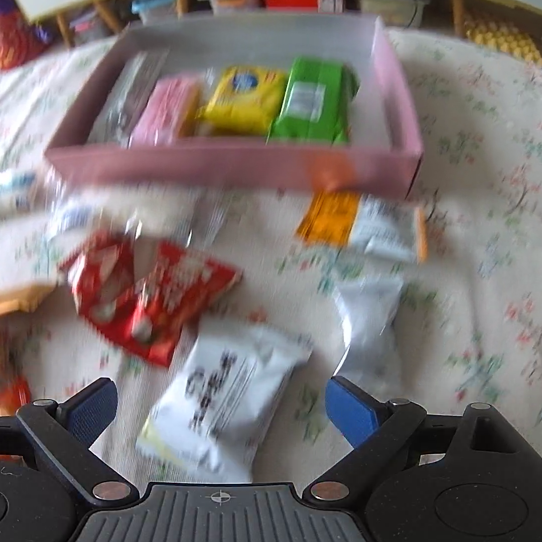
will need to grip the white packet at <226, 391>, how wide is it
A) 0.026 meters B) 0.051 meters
B

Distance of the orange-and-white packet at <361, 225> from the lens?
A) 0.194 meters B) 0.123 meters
A

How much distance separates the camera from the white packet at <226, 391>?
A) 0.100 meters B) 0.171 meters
B

